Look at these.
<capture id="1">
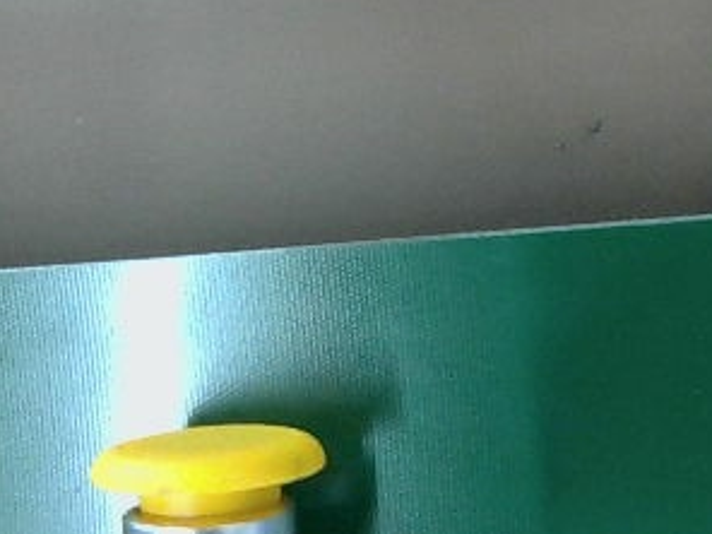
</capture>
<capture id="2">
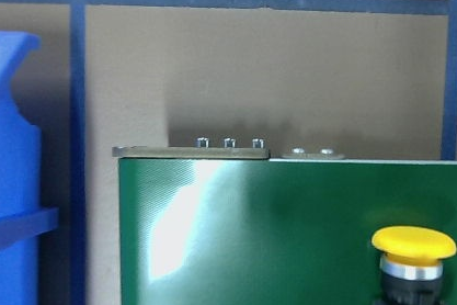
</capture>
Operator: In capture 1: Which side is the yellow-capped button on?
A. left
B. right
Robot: A
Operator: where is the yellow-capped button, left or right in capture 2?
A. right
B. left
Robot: A
